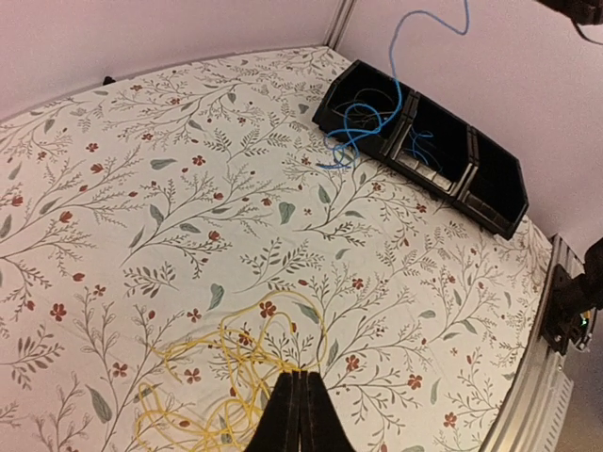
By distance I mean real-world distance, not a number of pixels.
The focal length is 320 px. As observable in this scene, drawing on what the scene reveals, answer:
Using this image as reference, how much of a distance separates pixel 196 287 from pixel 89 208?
14.8 centimetres

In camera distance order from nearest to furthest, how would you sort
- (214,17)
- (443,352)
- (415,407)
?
(415,407) < (443,352) < (214,17)

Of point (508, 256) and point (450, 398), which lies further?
point (508, 256)

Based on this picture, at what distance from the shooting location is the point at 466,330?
13.44 inches

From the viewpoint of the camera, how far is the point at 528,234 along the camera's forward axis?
51.1 cm

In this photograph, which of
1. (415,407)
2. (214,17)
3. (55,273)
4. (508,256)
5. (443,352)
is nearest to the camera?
(55,273)

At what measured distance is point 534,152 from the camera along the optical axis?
0.539 metres

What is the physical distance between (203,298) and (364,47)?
0.718 metres

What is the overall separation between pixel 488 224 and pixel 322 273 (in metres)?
0.291

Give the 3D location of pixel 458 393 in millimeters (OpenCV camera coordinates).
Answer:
(175, 188, 288)

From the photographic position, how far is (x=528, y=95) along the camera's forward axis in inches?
19.71

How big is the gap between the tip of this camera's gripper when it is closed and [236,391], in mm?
179

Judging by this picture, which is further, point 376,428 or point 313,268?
point 313,268

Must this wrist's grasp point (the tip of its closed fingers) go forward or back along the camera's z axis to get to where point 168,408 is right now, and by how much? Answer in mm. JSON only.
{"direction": "forward", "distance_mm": 120}

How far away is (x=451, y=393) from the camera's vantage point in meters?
0.287

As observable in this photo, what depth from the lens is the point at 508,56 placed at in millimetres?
492

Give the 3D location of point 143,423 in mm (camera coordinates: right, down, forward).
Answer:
(-122, 159, 199)

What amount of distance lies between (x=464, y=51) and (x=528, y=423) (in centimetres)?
68.0

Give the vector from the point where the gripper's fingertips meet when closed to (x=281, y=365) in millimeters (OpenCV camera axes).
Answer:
(-16, 75, 170)

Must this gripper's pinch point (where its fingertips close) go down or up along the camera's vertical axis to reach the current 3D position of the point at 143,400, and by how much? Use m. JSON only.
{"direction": "down", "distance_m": 0.092}

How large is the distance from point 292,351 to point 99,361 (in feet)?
0.562

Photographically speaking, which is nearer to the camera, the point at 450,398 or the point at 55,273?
the point at 55,273

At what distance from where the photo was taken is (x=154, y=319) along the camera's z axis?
0.254 m

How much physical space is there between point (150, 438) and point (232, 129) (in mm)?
379

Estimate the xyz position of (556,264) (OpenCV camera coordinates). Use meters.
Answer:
(0.508, 0.084, 0.490)

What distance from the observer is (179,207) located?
0.328 metres

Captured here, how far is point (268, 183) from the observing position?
0.387 meters
